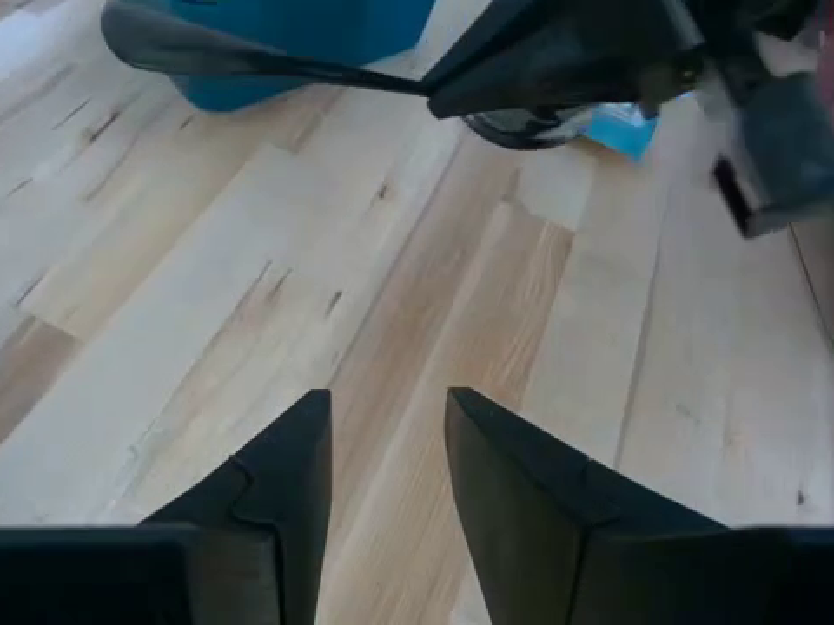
how far is the teal bin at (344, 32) off the gripper centerline, left or right?
-> 1 cm left
As seen by the hand camera, should the hand move up or down to line up on the teal bin?
(1) down (2) up
-> (2) up
how far till the fingertips are even with the teal bin
(1) 18 cm (2) 8 cm (3) 12 cm (4) 27 cm
-> (4) 27 cm
